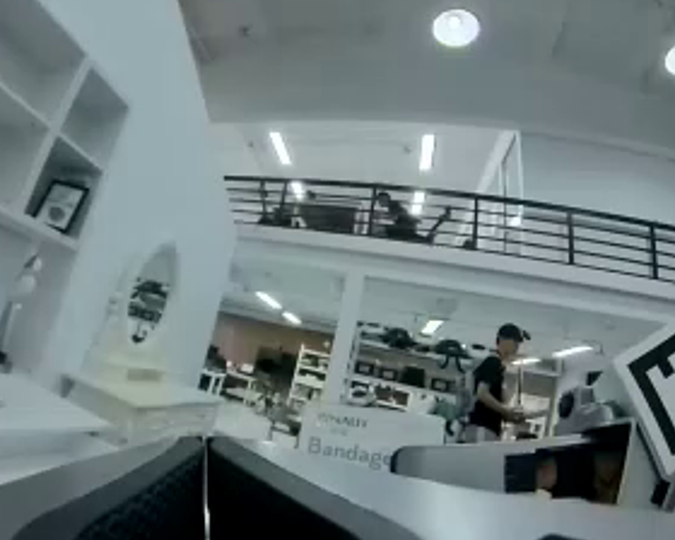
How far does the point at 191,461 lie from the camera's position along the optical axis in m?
0.086

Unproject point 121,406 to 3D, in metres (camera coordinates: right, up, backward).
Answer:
(-0.848, -0.587, -1.268)

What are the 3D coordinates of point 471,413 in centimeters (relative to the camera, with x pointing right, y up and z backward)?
(105.3, -106.6, -281.1)

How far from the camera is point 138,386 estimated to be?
157.0 cm

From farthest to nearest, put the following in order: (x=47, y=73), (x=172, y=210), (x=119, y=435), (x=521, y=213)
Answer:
(x=521, y=213) → (x=172, y=210) → (x=119, y=435) → (x=47, y=73)

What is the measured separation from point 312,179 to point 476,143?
261.0cm

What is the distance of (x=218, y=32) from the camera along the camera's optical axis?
15.211ft

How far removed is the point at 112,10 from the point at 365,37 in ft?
14.441

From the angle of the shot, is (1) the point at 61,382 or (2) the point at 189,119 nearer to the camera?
(1) the point at 61,382

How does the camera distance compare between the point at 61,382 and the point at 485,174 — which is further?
the point at 485,174

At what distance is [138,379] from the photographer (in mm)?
1684

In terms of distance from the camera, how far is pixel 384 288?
15.997 ft

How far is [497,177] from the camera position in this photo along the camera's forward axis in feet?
19.046

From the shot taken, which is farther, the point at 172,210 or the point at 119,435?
the point at 172,210

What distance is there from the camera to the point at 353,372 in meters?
4.412

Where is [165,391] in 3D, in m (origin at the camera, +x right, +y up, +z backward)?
(-0.861, -0.658, -1.704)

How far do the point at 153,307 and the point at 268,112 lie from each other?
400.1 cm

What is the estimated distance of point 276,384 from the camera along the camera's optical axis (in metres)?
5.218

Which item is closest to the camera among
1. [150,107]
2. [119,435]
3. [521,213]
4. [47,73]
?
[47,73]

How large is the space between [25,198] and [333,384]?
13.020 ft

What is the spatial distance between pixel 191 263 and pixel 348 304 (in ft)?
8.486

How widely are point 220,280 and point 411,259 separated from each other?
8.835 feet

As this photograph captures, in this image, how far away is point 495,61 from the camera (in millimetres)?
4928
